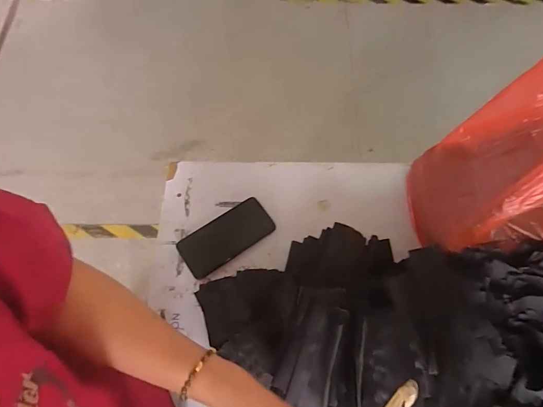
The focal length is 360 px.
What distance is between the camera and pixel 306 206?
0.679m

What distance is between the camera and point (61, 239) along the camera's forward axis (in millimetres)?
358

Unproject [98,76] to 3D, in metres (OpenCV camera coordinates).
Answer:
(-0.968, -0.711, 2.075)

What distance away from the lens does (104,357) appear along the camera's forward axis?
0.353 m

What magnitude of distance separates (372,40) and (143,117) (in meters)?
1.476

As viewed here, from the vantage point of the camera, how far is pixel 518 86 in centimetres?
44.6

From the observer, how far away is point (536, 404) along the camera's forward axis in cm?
44.9

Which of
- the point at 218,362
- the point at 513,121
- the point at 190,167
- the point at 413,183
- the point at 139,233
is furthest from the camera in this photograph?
the point at 139,233

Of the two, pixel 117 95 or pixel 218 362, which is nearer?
pixel 218 362

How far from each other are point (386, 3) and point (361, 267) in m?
1.980

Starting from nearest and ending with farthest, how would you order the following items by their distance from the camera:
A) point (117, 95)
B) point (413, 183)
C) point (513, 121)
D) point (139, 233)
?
point (513, 121) < point (413, 183) < point (139, 233) < point (117, 95)

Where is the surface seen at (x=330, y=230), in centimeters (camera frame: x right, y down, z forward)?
(9.5, 4.4, 57.4)

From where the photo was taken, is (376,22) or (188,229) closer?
(188,229)

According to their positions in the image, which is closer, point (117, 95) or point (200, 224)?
point (200, 224)

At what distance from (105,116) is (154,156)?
2.017 ft

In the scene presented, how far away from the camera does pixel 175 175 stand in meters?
0.702

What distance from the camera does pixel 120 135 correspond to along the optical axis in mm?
2002

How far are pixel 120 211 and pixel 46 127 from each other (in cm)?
80.7

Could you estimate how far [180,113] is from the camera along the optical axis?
6.870ft

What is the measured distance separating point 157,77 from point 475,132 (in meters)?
2.053

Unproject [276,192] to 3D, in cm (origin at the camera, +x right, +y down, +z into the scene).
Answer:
(1.1, -2.0, 68.5)

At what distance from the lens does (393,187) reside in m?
0.666

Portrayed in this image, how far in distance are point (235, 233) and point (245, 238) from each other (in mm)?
20
